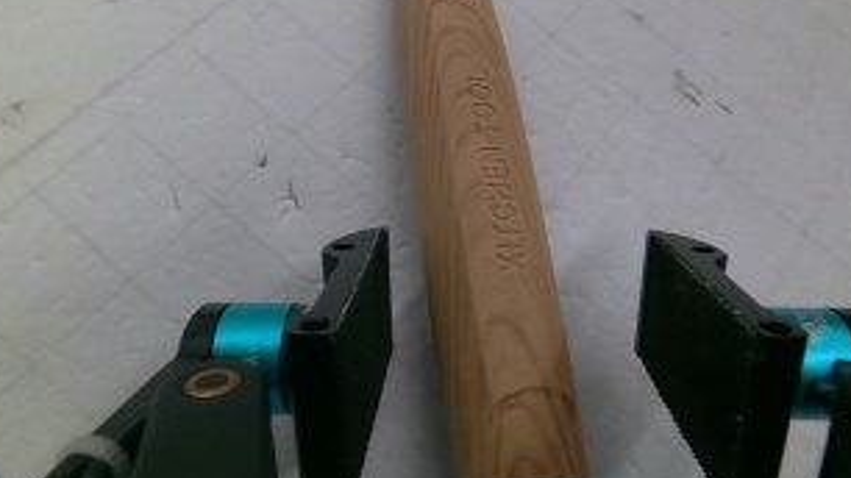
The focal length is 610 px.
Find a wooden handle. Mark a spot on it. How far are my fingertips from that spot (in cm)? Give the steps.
Where the fingertips would meet: pixel (510, 290), depth ≈ 11.4 cm
Wooden handle: pixel (501, 351), depth ≈ 9.2 cm
Forward = object depth - fingertip depth = 9.2 - 11.4 = -2.2 cm
Right of the fingertips ≈ -0.3 cm
Down from the fingertips ≈ 0.8 cm
Distance = √(forward² + right² + down²) = √((-2.2)² + (-0.3)² + 0.8²) = 2.4 cm
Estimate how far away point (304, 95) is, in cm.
12.1
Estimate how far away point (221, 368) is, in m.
0.068
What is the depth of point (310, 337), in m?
0.067
